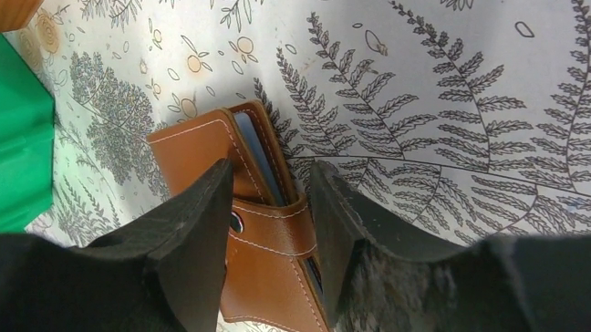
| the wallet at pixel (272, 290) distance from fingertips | 56 mm |
